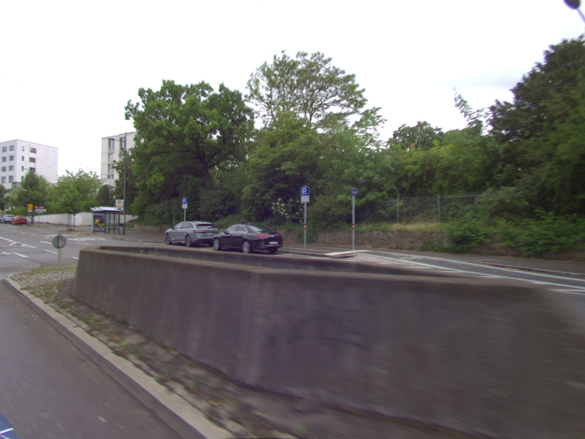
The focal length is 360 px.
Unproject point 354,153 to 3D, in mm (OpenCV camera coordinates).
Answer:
(3704, -3848, 22301)

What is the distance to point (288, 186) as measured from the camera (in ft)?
88.5

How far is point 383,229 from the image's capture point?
2007cm

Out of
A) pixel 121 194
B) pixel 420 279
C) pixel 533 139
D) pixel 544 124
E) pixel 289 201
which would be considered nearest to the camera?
pixel 420 279

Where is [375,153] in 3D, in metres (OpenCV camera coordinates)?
(4.80, -3.72, 21.63)

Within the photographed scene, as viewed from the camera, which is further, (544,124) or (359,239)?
(359,239)

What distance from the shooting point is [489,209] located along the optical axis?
653 inches

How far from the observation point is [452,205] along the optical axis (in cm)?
1946

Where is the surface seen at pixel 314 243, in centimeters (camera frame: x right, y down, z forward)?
(134, 144, 2305)

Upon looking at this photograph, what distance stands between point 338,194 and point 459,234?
25.9 feet

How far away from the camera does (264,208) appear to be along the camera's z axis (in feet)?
88.7

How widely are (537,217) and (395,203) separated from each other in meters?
6.92

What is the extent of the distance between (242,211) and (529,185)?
860 inches

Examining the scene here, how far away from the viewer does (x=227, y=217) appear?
3411 cm

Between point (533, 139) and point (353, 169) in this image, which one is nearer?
point (533, 139)

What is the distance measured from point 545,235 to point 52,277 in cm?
1635

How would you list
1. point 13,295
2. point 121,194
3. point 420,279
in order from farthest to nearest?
1. point 121,194
2. point 420,279
3. point 13,295

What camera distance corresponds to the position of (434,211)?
2048 cm

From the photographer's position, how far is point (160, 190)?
41.9 metres

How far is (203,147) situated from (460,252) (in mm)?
34375

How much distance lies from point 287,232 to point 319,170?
5021 millimetres

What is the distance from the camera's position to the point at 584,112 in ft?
40.1

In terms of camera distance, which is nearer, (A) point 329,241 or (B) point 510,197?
(B) point 510,197
